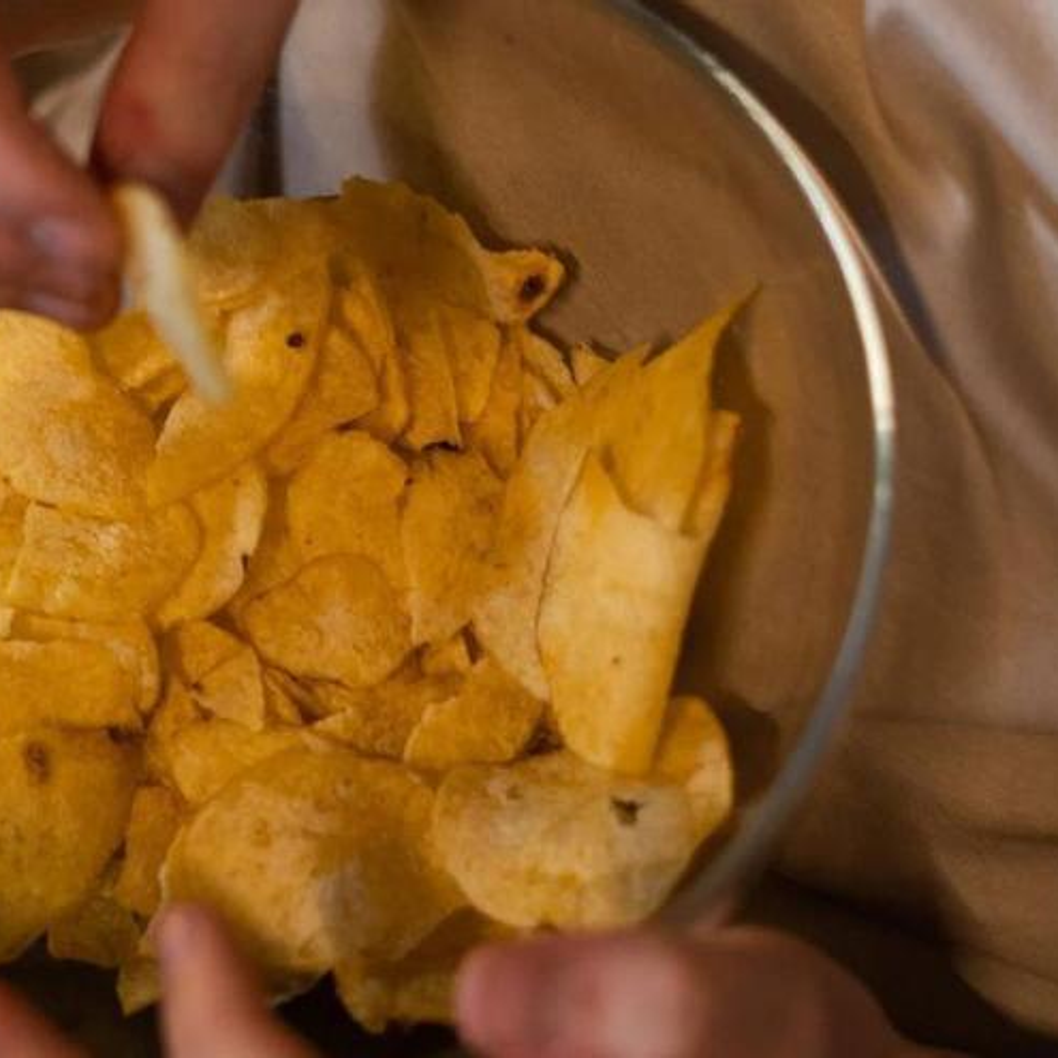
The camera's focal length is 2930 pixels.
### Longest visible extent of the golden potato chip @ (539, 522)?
Roughly 6.3 cm

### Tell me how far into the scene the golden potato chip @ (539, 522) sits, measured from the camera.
Roughly 56.7 cm

